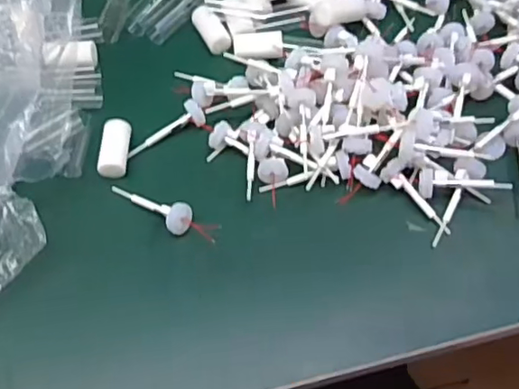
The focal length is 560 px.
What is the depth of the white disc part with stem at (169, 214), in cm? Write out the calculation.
Edge pixels: (111, 187), (214, 241)
Actual size ≈ 8.2 cm
Apparent size = √((214 − 111)² + (241 − 187)²) = 116 px
Depth = focal length × actual size ÷ apparent size = 560 × 8.2 ÷ 116 = 39.6 cm
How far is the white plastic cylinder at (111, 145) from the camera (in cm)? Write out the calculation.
Edge pixels: (118, 118), (109, 179)
Actual size ≈ 4.6 cm
Apparent size = √((118 − 109)² + (179 − 118)²) = 62 px
Depth = focal length × actual size ÷ apparent size = 560 × 4.6 ÷ 62 = 41.5 cm
